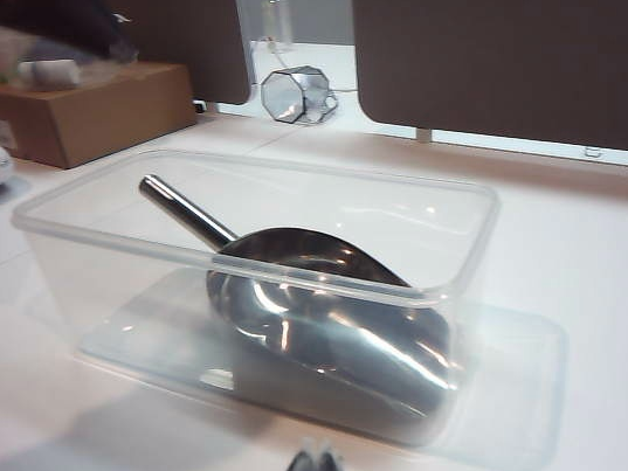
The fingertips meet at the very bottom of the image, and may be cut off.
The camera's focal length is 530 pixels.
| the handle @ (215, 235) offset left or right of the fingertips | left 0.099 metres |
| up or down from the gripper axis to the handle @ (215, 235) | down |
